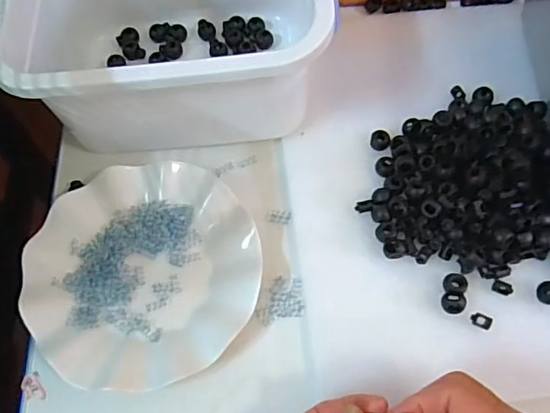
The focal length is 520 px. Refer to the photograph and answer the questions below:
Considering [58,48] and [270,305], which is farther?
[58,48]

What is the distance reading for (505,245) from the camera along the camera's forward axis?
1.296 ft

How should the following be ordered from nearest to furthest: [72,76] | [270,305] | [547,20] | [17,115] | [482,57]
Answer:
[72,76], [270,305], [547,20], [482,57], [17,115]

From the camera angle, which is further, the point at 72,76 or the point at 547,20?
the point at 547,20

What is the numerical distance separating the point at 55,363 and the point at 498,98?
0.430 metres

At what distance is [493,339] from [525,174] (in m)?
0.130

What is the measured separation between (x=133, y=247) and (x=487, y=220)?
0.923ft

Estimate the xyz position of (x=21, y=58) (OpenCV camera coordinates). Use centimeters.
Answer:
(-19.8, -11.4, 40.8)

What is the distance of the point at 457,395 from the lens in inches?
11.39

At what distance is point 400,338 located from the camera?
385 millimetres

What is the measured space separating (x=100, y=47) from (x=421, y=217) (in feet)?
1.145

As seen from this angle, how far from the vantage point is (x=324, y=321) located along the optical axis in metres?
0.392

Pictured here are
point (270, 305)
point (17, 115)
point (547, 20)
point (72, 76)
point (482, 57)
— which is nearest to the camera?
point (72, 76)

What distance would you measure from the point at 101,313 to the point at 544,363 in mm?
337

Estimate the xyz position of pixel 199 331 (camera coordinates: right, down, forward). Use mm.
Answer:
(-58, 96, 385)

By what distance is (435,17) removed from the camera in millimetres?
531

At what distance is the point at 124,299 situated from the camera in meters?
0.404

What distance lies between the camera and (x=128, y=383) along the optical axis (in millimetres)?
362

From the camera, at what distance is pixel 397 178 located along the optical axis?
0.432m

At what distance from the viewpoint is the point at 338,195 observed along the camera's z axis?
1.445ft

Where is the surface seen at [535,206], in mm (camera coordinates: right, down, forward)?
(198, 1, 395)

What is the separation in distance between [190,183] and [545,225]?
28.6cm

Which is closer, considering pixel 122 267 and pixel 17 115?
pixel 122 267
